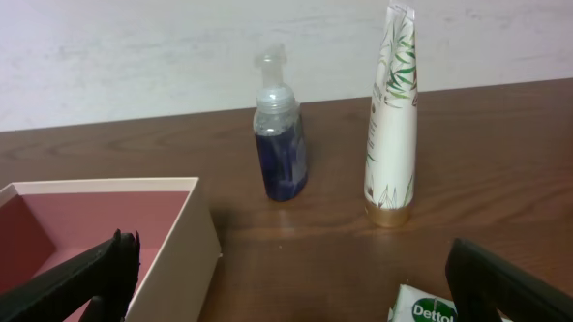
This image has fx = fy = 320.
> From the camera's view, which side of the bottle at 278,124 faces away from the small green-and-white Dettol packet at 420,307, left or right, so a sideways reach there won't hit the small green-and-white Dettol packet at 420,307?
left
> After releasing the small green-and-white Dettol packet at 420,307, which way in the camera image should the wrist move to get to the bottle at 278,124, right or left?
left
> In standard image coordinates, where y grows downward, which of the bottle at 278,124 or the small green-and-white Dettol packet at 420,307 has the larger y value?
the small green-and-white Dettol packet
